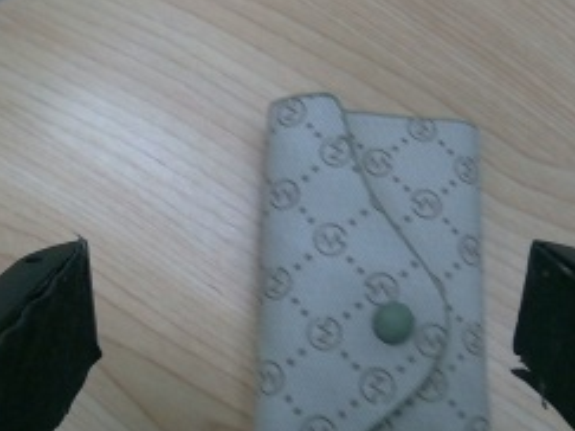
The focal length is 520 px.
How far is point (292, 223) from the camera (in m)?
0.139
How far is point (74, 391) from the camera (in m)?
0.087
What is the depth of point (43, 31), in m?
0.172
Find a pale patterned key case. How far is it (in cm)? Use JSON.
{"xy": [372, 406], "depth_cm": 12.7}
